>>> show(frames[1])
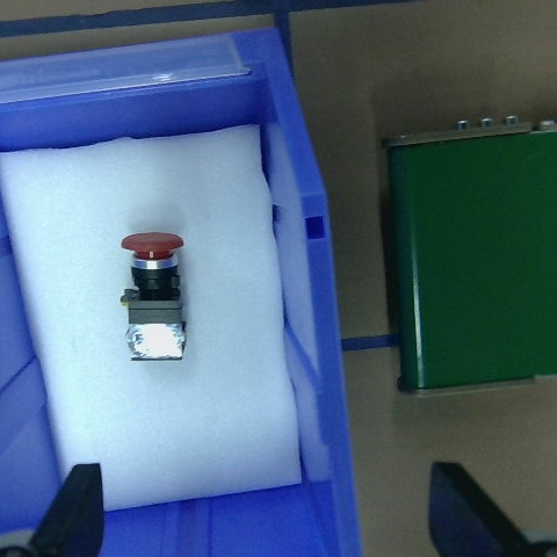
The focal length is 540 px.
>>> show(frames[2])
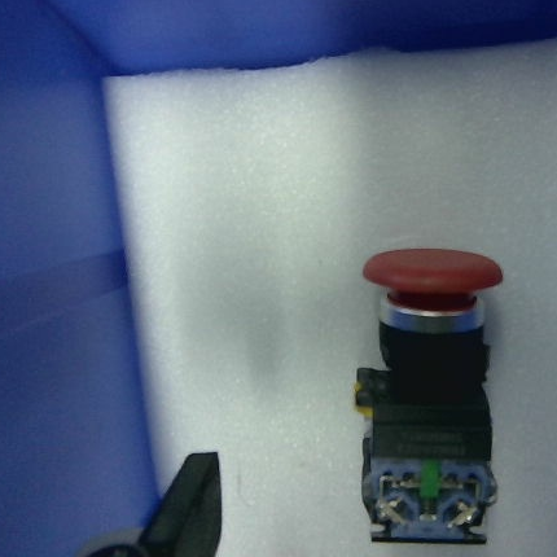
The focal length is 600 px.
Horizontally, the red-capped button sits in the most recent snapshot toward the right.
